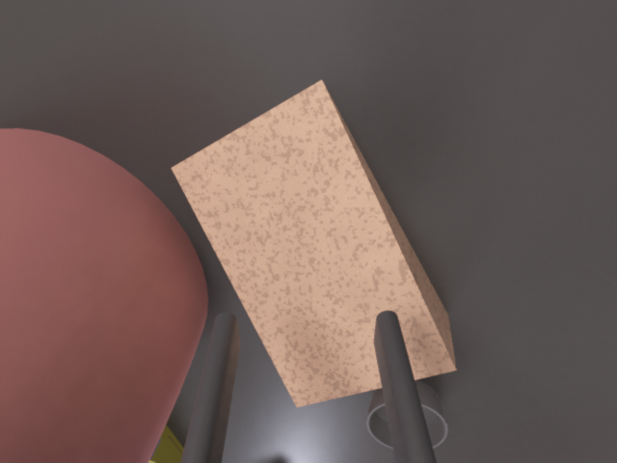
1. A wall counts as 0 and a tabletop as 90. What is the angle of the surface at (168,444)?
0°
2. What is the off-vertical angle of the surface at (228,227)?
75°
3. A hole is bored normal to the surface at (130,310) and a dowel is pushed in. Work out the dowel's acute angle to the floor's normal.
86°
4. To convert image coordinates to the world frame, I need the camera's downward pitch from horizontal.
58°
